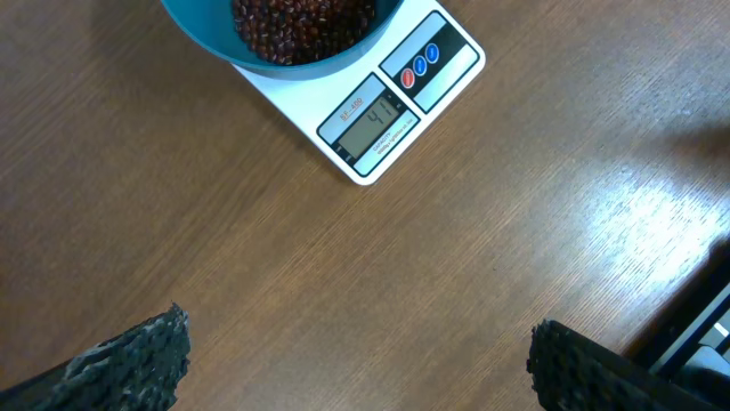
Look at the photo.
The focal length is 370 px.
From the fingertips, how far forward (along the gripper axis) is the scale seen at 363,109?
Roughly 9.2 inches

